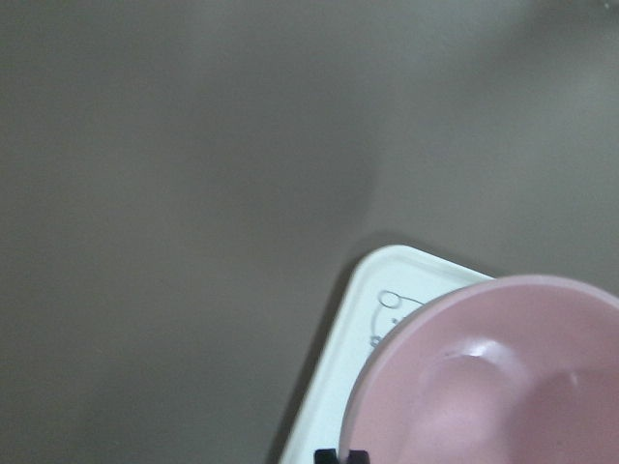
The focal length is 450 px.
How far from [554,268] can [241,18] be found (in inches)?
12.31

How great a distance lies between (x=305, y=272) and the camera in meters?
0.32

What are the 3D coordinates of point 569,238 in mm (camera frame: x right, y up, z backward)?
(217, -3, -377)

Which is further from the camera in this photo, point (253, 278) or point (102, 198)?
point (253, 278)

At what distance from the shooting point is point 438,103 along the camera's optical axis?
34.2cm

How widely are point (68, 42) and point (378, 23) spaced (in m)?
0.21

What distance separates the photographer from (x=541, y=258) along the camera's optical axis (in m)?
0.37

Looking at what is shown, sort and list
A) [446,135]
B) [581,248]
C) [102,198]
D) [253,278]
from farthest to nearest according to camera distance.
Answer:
[581,248] > [446,135] > [253,278] > [102,198]

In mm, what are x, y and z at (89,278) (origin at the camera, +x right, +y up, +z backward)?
(-141, -28, -288)

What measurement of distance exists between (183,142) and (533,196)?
27.6 centimetres

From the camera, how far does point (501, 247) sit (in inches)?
14.20

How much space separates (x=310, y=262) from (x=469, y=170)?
0.476ft

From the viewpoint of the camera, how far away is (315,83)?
318 millimetres

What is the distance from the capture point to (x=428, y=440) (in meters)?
0.20

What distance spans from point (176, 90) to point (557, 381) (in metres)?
0.27

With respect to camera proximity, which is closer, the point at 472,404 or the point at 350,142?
the point at 472,404

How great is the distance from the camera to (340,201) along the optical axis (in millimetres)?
326

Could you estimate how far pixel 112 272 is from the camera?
0.29m

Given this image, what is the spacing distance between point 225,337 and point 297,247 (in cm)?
7.9

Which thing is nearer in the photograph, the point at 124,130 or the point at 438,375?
the point at 438,375

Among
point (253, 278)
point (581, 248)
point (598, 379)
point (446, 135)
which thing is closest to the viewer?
point (598, 379)

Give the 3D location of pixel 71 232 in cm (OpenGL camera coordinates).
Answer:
(-15.1, 0.1, -28.3)

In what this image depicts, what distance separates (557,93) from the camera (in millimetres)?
369
